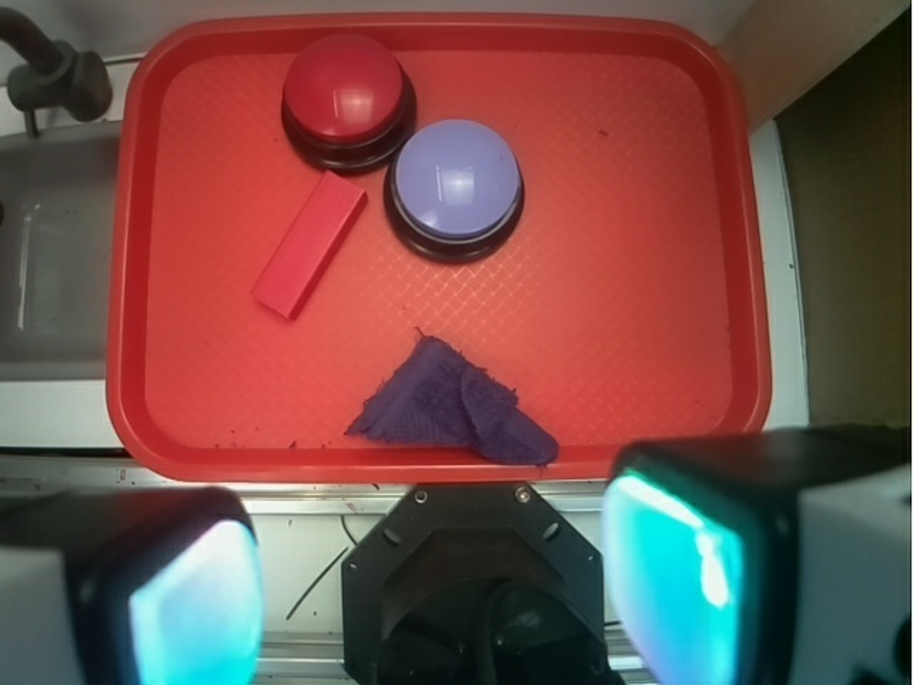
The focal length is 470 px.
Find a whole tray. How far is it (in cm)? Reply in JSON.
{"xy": [656, 286], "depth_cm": 31.5}
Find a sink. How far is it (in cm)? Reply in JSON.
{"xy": [50, 273], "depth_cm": 31.4}
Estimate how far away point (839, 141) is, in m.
0.281
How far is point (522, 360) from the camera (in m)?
0.308
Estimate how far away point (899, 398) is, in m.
0.252
